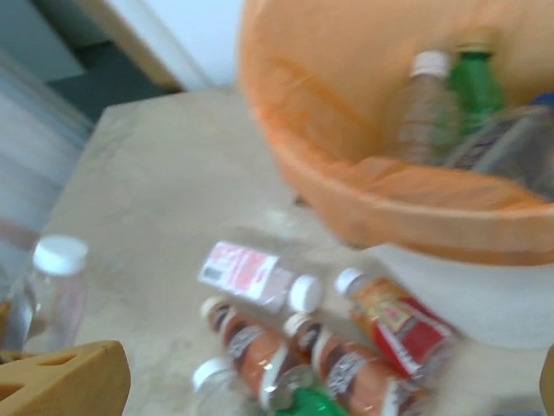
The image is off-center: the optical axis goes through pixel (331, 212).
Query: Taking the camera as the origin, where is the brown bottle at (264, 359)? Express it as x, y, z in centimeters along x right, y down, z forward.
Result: (-6.3, 14.0, 39.3)
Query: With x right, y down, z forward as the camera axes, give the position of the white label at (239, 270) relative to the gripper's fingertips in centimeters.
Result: (-10.6, 3.2, 38.1)
